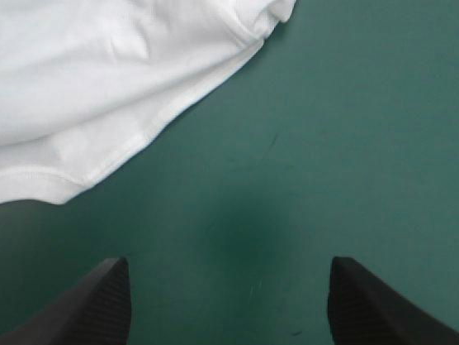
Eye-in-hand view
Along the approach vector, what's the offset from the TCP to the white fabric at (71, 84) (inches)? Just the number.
8.1
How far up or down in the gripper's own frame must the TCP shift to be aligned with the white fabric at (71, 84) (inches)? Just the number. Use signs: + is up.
1.2
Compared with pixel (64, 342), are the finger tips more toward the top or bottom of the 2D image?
top
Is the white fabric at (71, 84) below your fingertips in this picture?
no
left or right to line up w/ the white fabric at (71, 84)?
left
